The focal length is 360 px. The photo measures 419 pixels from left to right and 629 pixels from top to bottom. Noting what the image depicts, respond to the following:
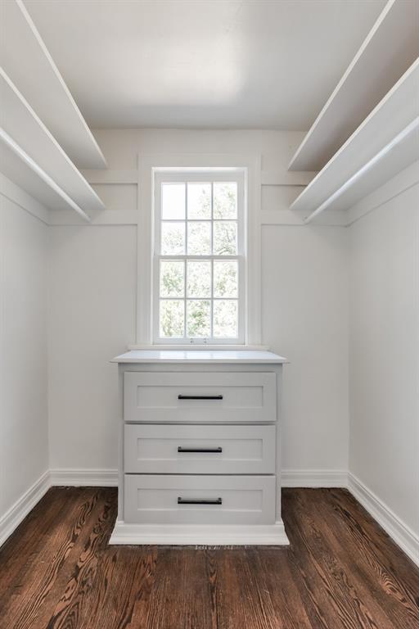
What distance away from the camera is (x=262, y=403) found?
1962mm

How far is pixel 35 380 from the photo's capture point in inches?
94.2

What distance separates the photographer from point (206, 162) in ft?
8.57

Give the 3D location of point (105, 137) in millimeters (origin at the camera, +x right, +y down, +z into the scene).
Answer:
(-760, -1301, 2627)

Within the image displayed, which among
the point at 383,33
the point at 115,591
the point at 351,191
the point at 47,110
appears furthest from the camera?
the point at 351,191

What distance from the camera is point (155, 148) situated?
2.62 metres

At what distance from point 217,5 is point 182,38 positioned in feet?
0.84

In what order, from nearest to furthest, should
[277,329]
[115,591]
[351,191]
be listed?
[115,591], [351,191], [277,329]

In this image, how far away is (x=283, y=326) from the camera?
2611mm

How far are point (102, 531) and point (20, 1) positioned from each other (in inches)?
94.7

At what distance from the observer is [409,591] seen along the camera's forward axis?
1.56m

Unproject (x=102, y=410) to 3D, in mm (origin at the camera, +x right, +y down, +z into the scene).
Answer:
(-775, 697, 2596)

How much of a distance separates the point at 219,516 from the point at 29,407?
136 centimetres

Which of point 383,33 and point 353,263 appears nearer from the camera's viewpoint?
point 383,33

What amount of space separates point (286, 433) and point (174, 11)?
2542 millimetres

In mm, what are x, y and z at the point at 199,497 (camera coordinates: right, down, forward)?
(-56, 996, 1948)

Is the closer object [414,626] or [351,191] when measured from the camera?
[414,626]

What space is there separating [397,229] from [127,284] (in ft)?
5.82

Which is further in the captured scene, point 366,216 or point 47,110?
point 366,216

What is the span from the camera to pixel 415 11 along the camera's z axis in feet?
4.02

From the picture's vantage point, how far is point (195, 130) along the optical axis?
2621 millimetres

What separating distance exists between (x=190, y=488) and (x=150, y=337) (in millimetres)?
1071

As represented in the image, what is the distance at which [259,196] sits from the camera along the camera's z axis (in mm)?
2627
